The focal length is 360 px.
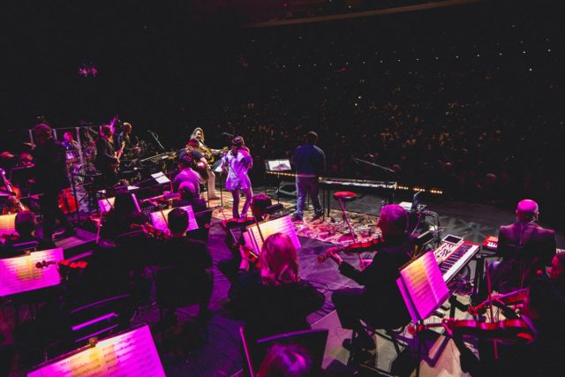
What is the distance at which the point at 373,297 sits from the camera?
315 centimetres

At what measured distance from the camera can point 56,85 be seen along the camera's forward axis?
13664mm

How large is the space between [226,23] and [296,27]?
224 cm

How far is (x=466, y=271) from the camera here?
5102 millimetres

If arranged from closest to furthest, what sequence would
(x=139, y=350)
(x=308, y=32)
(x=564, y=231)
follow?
(x=139, y=350), (x=564, y=231), (x=308, y=32)

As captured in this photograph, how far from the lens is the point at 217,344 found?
376 centimetres

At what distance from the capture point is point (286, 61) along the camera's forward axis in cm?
1222

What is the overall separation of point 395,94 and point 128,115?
1089cm

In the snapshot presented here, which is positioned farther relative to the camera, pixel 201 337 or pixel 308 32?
pixel 308 32

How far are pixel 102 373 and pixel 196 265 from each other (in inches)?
67.4

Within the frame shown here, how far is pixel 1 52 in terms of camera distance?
1070cm

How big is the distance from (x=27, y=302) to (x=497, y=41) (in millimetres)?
10777

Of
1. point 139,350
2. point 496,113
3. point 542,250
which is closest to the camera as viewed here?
point 139,350

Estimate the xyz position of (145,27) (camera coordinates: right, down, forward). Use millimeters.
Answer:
(-4091, -4788, 10727)

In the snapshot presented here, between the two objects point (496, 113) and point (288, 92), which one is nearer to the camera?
point (496, 113)

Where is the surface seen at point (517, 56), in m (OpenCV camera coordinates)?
(5.75, -3.24, 8.80)

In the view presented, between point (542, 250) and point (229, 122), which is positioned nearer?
point (542, 250)

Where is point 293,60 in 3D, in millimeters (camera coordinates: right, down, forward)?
(369, -4284, 12047)

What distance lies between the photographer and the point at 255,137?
1296 centimetres

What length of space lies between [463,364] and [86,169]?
12.7m

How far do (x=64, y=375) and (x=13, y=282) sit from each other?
1938 millimetres

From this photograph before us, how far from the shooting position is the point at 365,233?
22.9 feet

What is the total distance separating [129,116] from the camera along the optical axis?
49.9 ft
